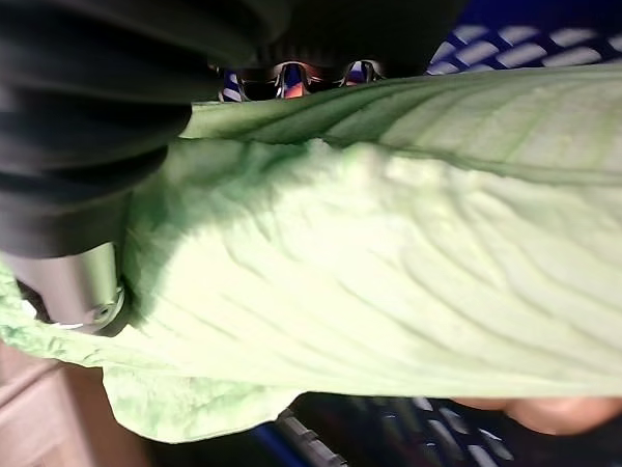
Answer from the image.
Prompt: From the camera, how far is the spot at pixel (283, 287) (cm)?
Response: 8.1cm from the camera.

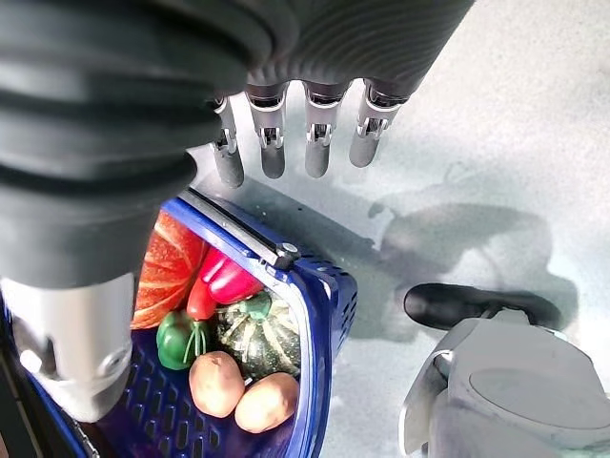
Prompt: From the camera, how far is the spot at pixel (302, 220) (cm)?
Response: 66.4cm from the camera.

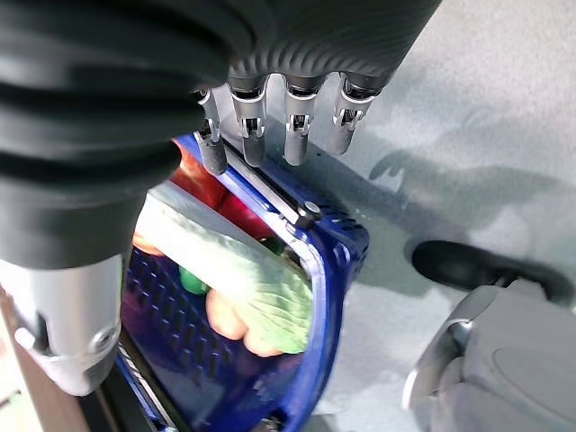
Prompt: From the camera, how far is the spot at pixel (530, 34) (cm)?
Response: 44.8cm from the camera.

